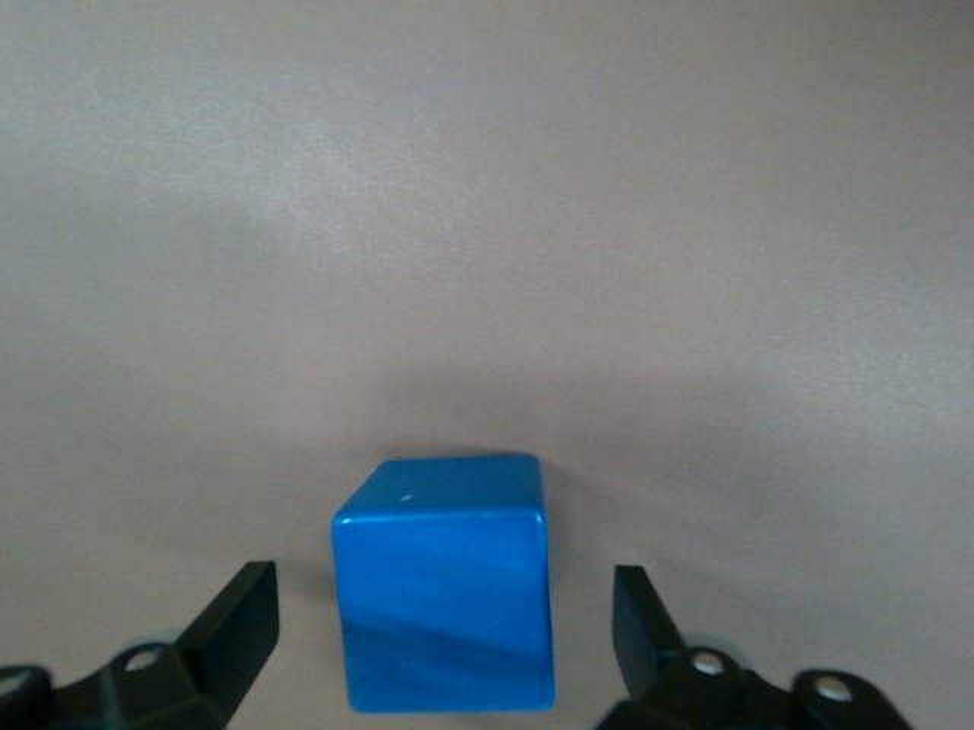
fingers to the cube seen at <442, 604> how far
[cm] Around 3.7 cm.
